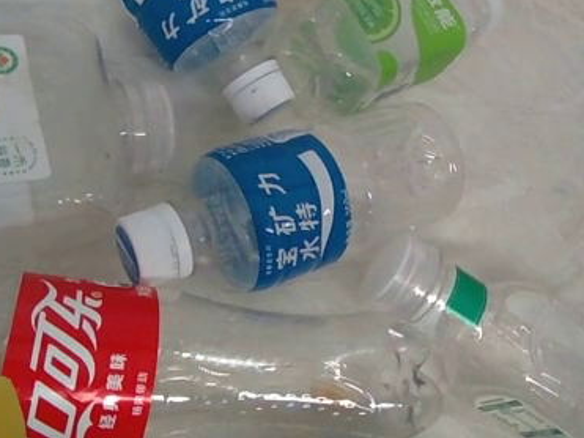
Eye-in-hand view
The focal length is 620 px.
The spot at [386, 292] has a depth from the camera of 28 cm.
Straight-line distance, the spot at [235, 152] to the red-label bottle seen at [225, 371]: 9 cm.
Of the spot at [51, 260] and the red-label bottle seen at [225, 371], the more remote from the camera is the spot at [51, 260].
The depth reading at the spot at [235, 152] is 25 cm.
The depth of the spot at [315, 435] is 24 cm.
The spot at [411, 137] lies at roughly 29 cm from the camera.
